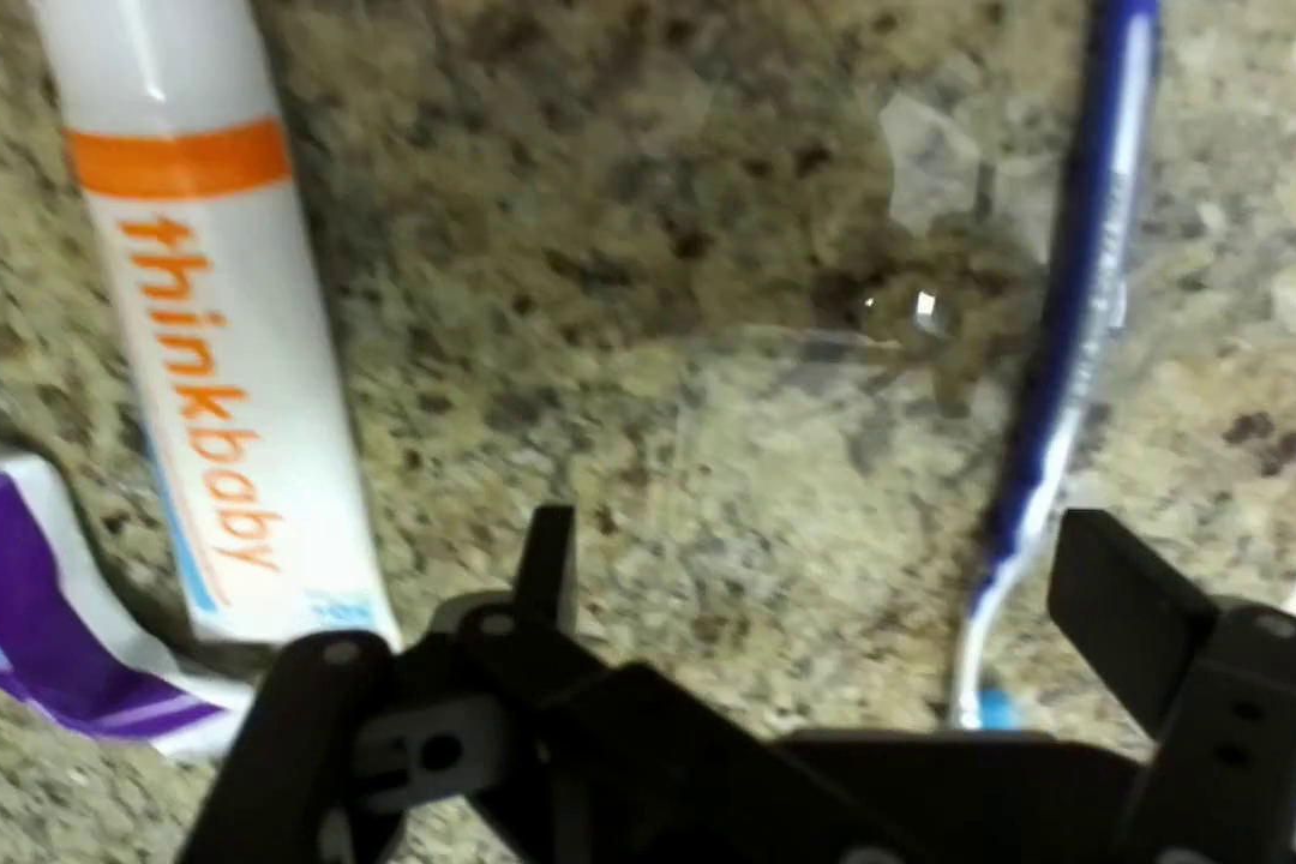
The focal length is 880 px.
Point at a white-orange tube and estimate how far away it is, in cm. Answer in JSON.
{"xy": [211, 360], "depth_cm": 17.6}
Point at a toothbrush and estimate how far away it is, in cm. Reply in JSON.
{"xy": [1069, 349], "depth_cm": 17.7}
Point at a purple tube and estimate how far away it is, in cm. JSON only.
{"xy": [21, 599], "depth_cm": 21.2}
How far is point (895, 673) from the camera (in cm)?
22.8
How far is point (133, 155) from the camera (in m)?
0.153
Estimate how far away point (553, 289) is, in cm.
18.9
